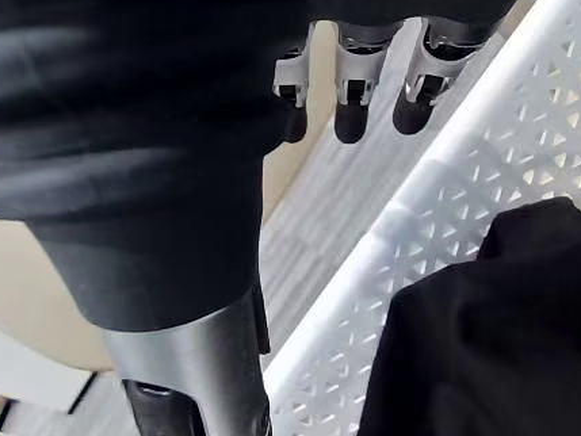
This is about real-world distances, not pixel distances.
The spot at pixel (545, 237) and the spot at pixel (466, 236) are 31 millimetres apart.
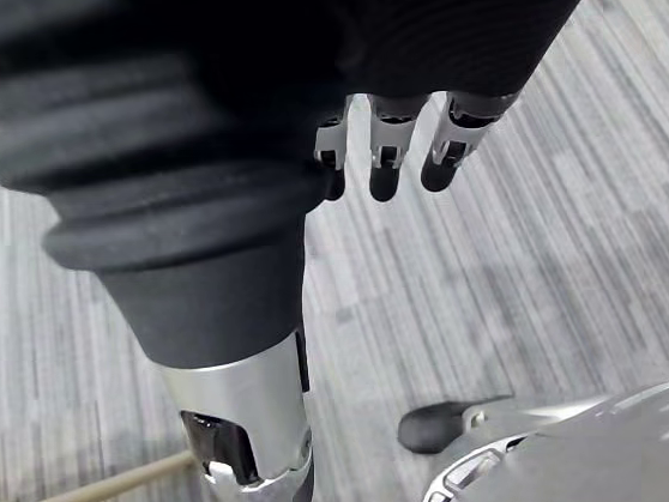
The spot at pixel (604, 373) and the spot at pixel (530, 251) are 203 millimetres apart.
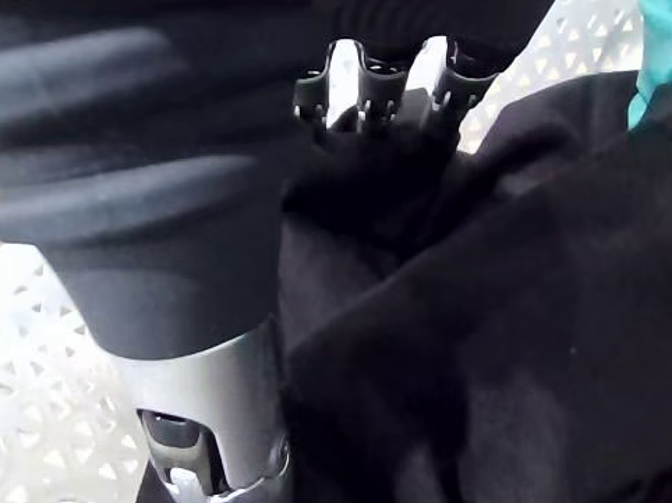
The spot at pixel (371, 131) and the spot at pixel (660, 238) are 87 millimetres apart.
